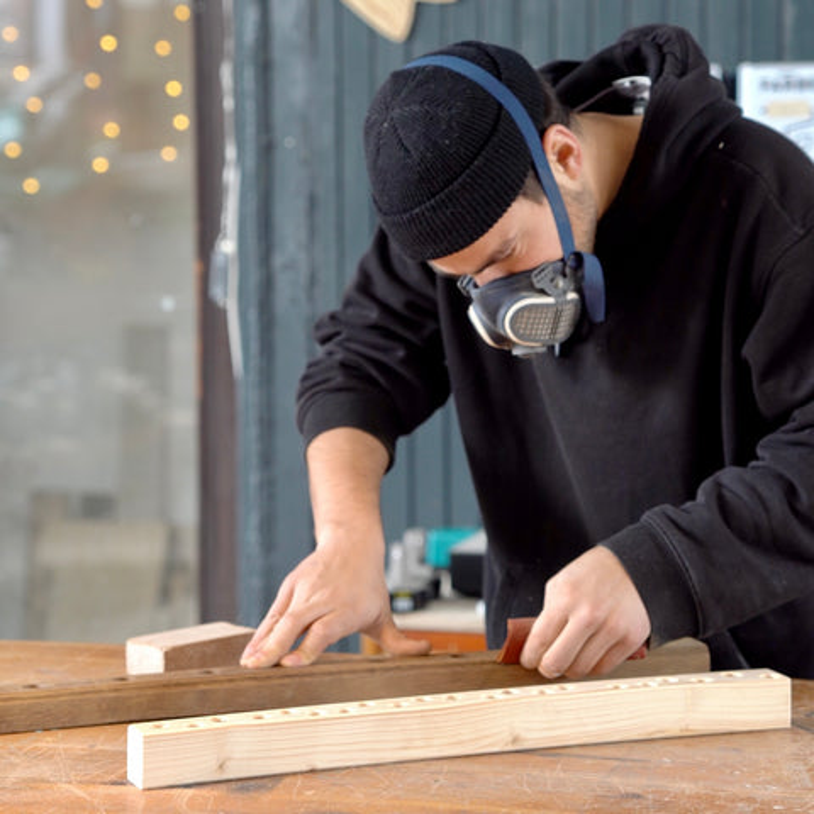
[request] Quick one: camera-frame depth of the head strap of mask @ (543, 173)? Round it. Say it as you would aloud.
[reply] One hundred fifty-seven centimetres
